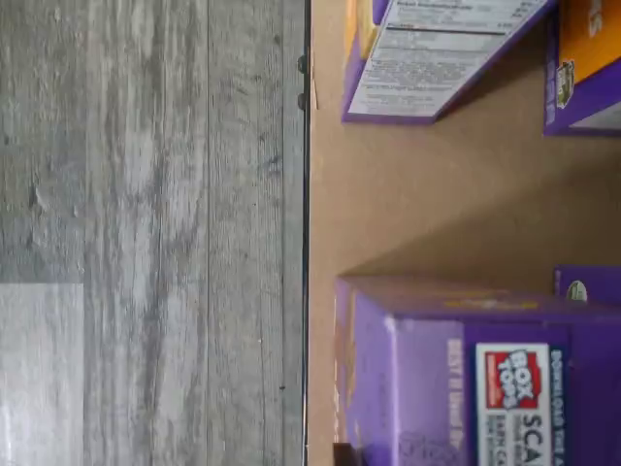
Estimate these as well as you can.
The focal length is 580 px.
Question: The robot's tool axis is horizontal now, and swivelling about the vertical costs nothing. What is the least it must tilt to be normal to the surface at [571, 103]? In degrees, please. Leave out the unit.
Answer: 5

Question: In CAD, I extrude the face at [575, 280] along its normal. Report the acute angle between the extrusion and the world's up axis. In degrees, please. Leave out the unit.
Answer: 88

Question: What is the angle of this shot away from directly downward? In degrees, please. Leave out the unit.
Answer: 2

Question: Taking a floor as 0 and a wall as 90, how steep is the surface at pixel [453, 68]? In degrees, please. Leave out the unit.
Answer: 89

